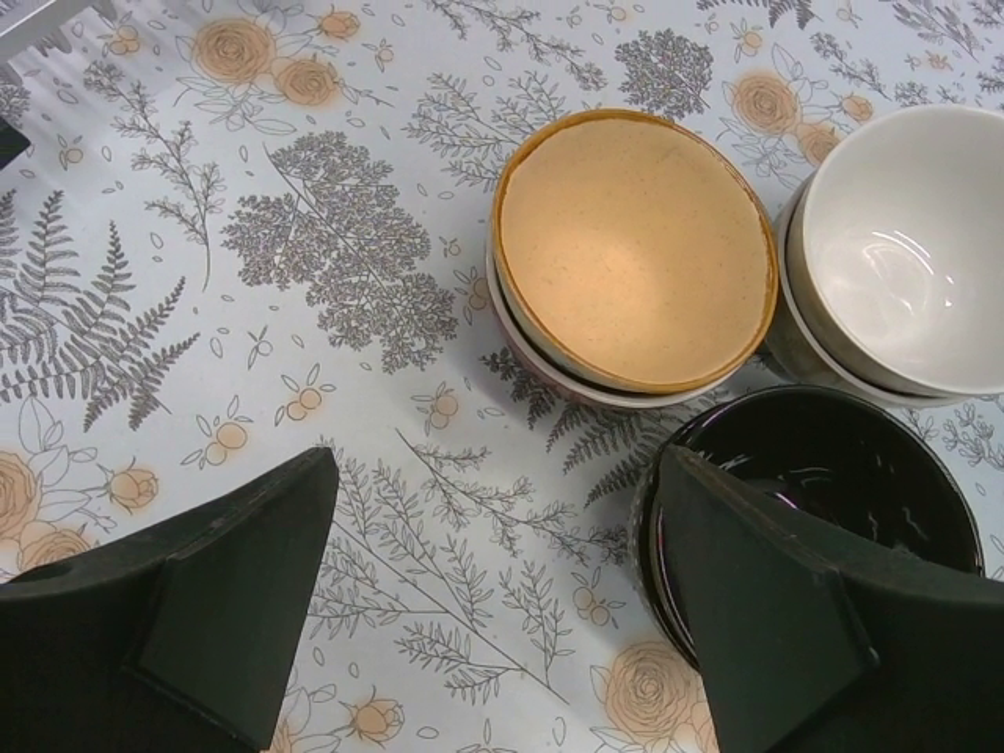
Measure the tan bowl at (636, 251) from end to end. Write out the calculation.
Physical size ≈ 11.4 cm
Opposite edges: (632, 112), (632, 407)
Apparent size = 407 − 112 = 295 px
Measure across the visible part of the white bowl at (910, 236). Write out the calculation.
Physical size ≈ 10.9 cm
Opposite edges: (894, 113), (894, 391)
Apparent size = 391 − 113 = 278 px
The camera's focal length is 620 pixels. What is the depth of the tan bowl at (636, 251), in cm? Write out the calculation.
Depth = focal length × physical size / apparent size = 620 × 11.4 / 295 = 24.0 cm
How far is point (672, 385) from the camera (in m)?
0.214
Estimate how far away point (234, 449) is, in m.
0.265
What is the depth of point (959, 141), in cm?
24.5
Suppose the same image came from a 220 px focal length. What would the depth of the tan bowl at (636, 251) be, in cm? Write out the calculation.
Depth = focal length × physical size / apparent size = 220 × 11.4 / 295 = 8.5 cm
